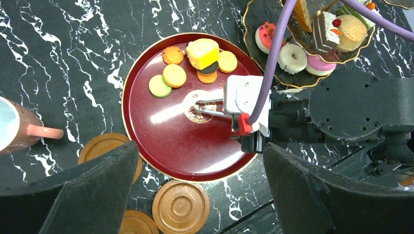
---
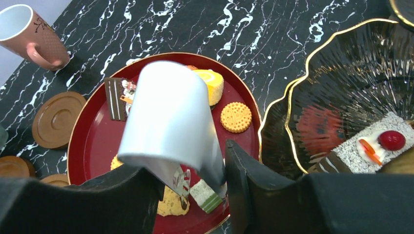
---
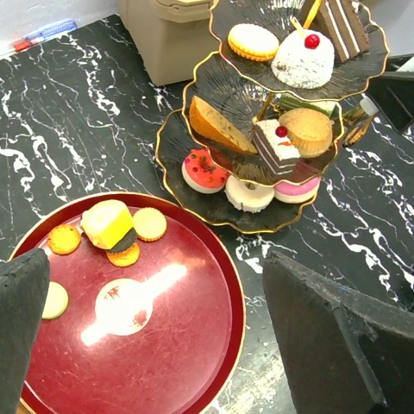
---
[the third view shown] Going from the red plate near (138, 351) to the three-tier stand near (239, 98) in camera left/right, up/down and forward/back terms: 4.9 in to the right, 12.1 in up and 0.3 in forward.
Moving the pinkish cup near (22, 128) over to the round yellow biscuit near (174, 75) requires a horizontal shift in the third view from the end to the right.
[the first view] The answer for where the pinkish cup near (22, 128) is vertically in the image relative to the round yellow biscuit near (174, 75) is down.
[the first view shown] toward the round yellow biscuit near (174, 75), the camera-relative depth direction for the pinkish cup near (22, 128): farther
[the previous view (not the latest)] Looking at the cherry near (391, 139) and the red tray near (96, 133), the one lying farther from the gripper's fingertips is the red tray.
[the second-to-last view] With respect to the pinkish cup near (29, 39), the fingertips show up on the right side of the frame.
